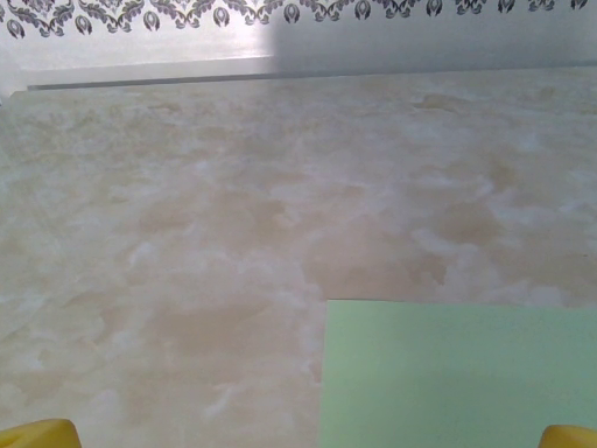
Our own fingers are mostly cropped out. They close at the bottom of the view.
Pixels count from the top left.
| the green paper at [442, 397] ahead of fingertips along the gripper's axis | 7.4 centimetres. |
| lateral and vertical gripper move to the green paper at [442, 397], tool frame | 5.4 centimetres to the right, 5.0 centimetres down. |
